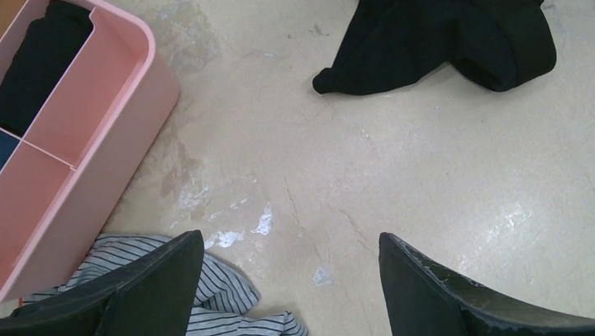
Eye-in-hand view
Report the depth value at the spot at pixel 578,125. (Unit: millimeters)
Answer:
329mm
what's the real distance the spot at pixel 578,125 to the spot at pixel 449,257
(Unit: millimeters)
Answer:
178mm
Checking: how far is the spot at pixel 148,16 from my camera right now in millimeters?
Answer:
360mm
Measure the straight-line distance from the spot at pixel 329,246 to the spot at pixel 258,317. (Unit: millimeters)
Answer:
89mm
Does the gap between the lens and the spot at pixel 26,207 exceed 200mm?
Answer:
yes
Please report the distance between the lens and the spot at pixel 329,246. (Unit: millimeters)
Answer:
319mm
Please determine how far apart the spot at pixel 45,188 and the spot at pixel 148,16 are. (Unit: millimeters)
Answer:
189mm
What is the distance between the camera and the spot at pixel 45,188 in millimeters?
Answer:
303mm
